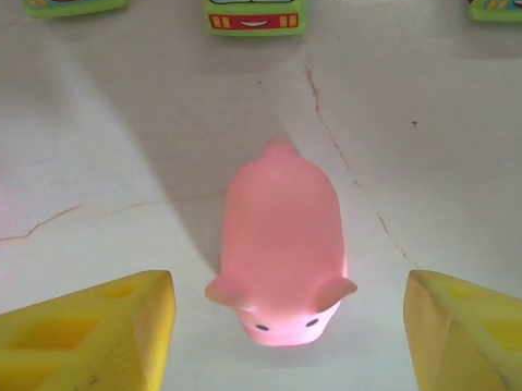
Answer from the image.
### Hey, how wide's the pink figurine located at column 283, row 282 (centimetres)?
3.5 cm.

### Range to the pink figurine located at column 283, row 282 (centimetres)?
9.2 cm.

